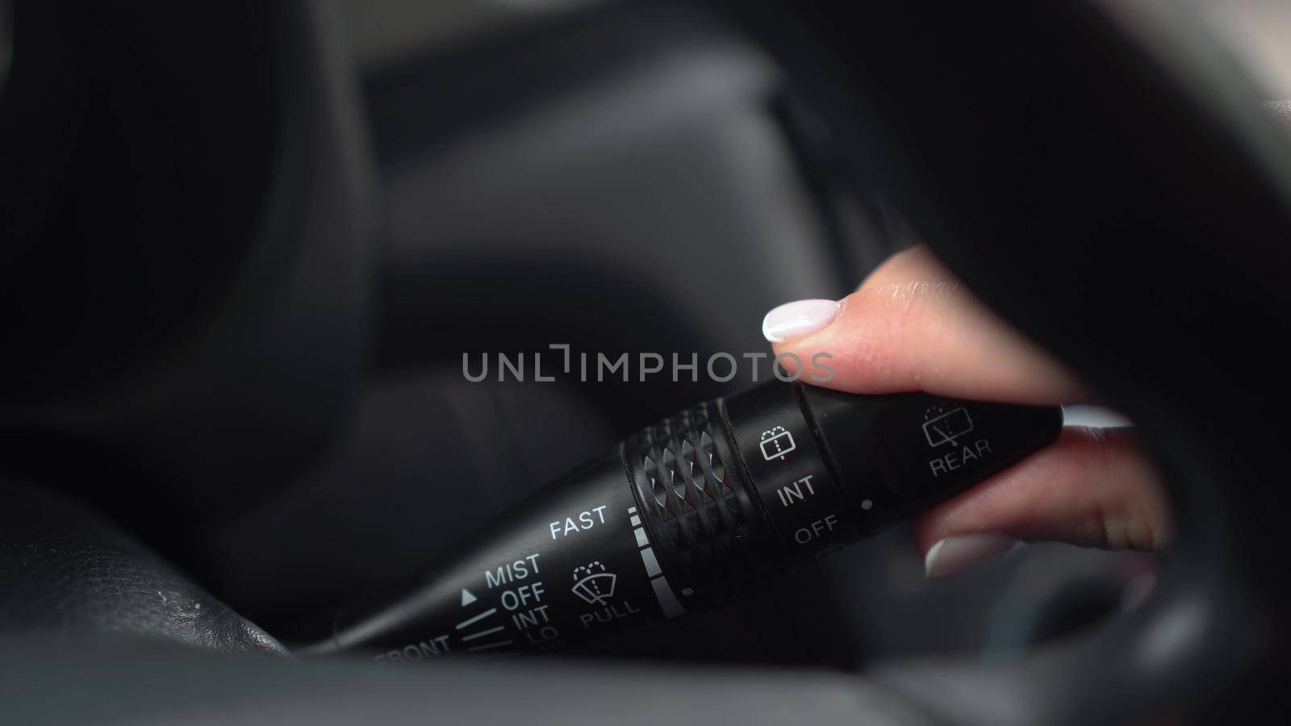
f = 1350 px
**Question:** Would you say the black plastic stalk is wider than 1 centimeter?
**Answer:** yep

